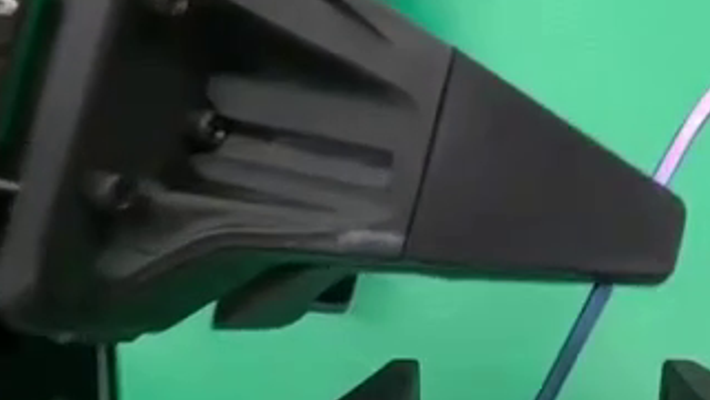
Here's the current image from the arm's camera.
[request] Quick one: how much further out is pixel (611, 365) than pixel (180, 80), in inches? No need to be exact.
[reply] 6 in
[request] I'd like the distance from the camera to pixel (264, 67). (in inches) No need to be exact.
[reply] 4 in
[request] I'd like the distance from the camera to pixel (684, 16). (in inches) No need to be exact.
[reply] 13 in
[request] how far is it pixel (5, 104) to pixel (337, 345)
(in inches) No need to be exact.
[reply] 10 in
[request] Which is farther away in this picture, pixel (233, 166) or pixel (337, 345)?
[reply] Pixel (337, 345)
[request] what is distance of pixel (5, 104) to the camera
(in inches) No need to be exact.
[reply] 4 in
